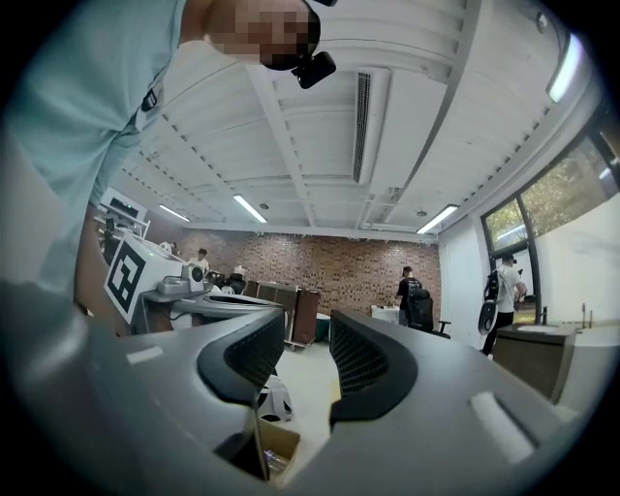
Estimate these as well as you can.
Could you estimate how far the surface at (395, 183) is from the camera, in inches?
71 in or so.

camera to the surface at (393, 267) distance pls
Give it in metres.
That's 3.37 m.

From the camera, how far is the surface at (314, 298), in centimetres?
Maybe 231 cm.

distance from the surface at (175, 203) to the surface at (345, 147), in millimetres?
The distance is about 5592 mm.

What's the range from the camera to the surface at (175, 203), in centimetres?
The surface at (175, 203) sits about 396 cm away.

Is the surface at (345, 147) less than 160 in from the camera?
yes

